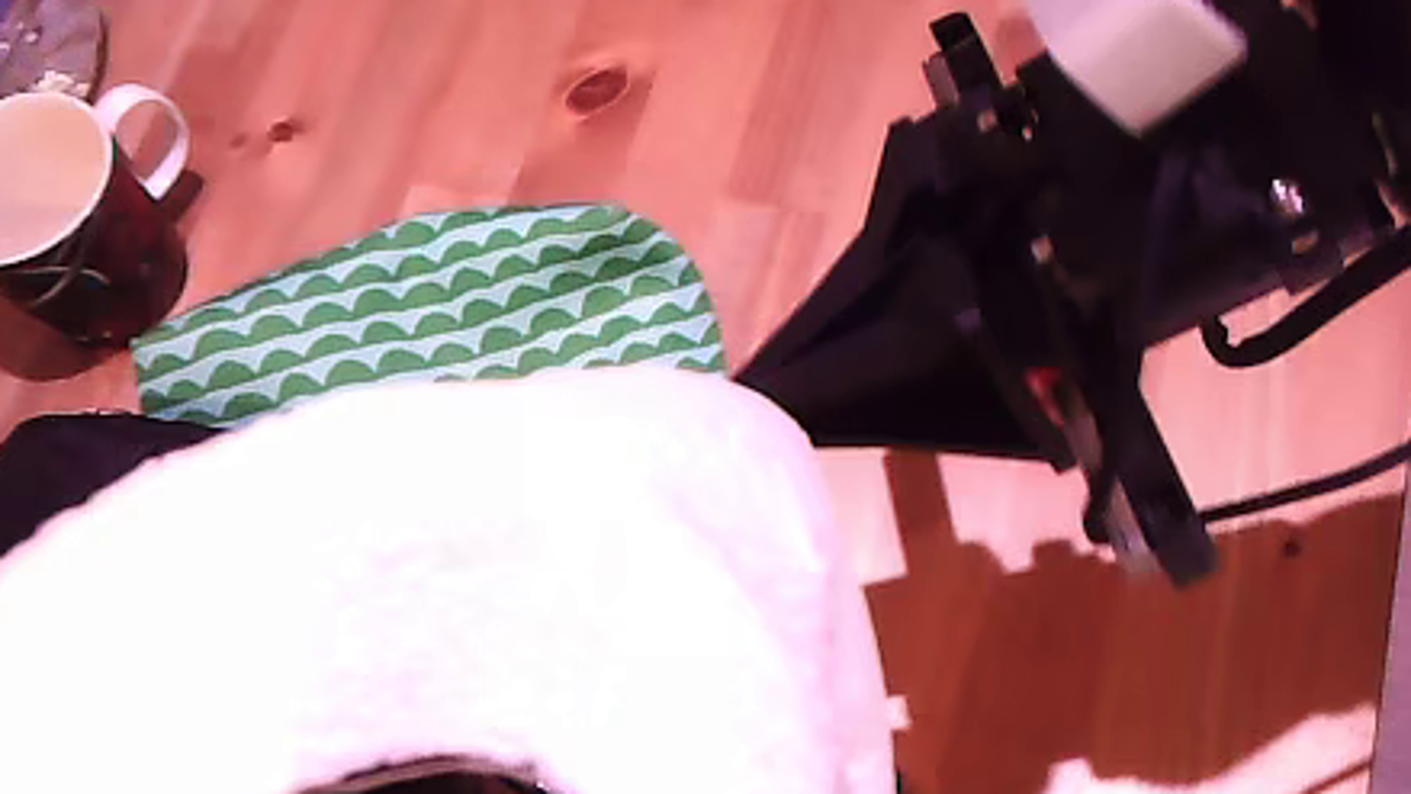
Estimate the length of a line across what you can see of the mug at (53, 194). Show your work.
Real size ~ 9.3 cm
Opposite edges: (53, 94), (53, 326)
Apparent size = 326 - 94 = 232 px
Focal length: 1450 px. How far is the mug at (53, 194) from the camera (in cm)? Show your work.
Distance = focal length * real size / apparent size = 1450 * 9.3 / 232 = 58.1 cm
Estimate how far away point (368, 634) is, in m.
0.099
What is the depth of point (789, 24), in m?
0.639
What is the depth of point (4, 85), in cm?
63.8
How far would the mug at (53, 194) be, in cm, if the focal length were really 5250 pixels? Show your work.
Distance = focal length * real size / apparent size = 5250 * 9.3 / 232 = 210.5 cm
